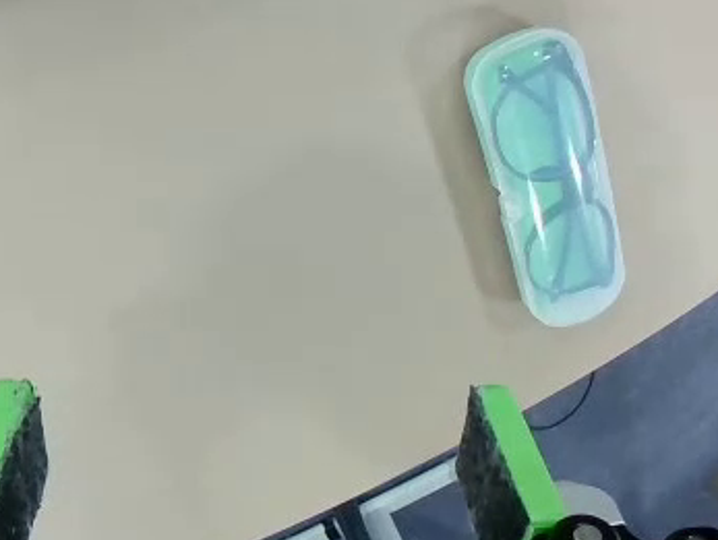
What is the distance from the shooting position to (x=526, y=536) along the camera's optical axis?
0.341 feet

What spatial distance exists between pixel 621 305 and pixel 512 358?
0.263 feet

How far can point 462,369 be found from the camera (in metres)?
0.433

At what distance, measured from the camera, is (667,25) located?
0.380 metres

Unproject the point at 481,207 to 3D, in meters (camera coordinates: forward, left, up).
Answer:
(0.391, -0.065, 0.032)

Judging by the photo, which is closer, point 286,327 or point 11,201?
point 11,201

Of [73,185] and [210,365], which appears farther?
[210,365]

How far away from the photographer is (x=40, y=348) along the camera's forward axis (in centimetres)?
34.8

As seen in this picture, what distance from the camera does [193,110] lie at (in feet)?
1.059

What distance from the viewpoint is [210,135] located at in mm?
330

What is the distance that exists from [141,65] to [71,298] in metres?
0.119

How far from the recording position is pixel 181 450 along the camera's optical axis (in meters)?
0.398

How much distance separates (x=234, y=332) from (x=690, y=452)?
1.691 m

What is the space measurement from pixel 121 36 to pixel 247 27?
0.056m

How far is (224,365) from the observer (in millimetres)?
383

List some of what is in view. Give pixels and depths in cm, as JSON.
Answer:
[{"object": "table", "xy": [127, 160], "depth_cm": 32.3}, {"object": "case", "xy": [549, 174], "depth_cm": 38.3}]

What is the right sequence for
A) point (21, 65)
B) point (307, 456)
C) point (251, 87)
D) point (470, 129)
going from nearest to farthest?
point (21, 65) → point (251, 87) → point (470, 129) → point (307, 456)

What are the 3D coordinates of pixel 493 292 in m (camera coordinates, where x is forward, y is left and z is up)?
(0.417, -0.076, -0.013)
